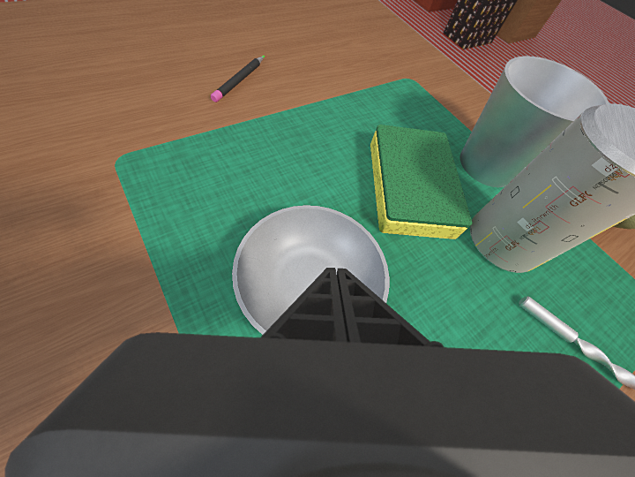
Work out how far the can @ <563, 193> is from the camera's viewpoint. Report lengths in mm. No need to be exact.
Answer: 185
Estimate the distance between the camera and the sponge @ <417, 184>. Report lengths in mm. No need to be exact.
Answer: 258
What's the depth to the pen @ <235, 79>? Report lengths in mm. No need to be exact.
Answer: 326
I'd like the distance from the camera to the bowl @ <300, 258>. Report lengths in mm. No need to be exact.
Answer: 232
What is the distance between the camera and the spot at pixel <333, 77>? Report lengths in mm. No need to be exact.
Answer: 367
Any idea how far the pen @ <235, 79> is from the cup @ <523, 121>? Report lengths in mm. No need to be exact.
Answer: 283
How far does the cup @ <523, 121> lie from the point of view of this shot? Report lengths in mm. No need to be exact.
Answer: 239
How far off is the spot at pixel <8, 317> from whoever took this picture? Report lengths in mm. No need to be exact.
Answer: 188
